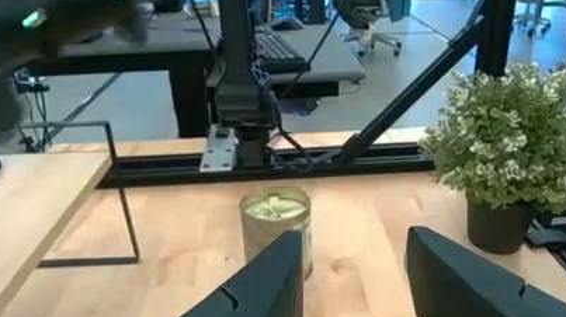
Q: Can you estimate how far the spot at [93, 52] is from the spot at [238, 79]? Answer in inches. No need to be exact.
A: approx. 19 inches
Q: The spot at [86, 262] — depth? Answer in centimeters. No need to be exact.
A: approx. 55 centimeters
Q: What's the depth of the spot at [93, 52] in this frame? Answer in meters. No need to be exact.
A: approx. 0.99 meters
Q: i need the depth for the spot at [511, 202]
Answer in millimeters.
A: approx. 446 millimeters
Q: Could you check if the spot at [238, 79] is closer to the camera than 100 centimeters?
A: yes
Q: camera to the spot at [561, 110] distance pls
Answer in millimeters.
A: approx. 430 millimeters
